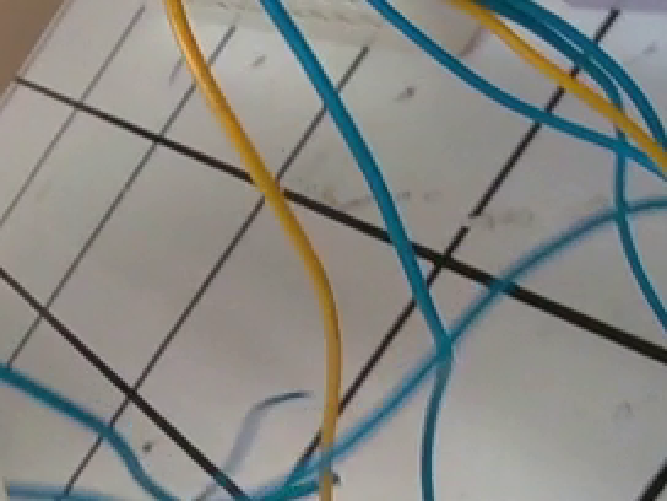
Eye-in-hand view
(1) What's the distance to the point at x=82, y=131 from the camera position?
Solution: Approx. 526 mm.
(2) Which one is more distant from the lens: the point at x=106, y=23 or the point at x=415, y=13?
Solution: The point at x=106, y=23.
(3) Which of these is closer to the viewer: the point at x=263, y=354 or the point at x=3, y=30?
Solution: The point at x=263, y=354.
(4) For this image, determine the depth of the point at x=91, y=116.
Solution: Approx. 529 mm.
